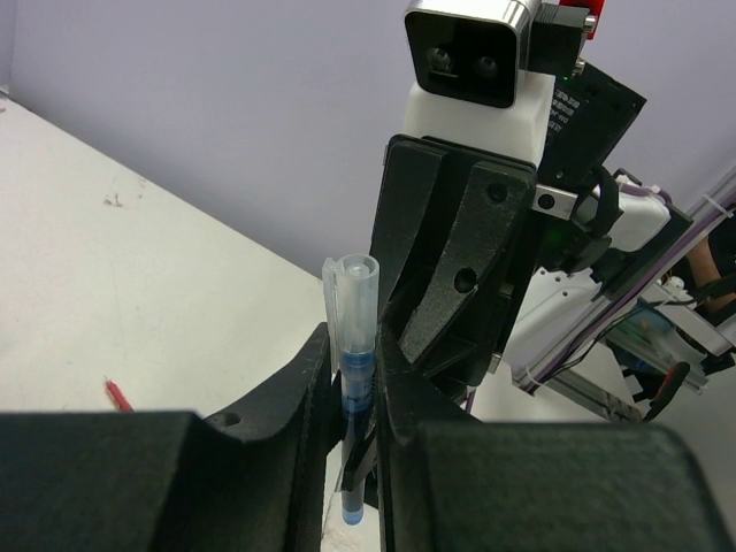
> What's the depth of the surface at [659, 108] in this frame?
[A] 23.2 inches [B] 35.6 inches
[A] 23.2 inches
> what is the distance from camera to the red pen seen at [119, 395] minus the distance to the blue pen seen at [353, 311]
[A] 6.0 inches [B] 12.3 inches [C] 25.1 inches [D] 51.3 inches
[B] 12.3 inches
> quick q: the surface at [382, 347] farther from cam than the surface at [707, 140]?
[A] Yes [B] No
[B] No
> Which object lies further away from the lens, the surface at [36, 216] or the surface at [435, 115]?
[A] the surface at [435, 115] [B] the surface at [36, 216]
[B] the surface at [36, 216]
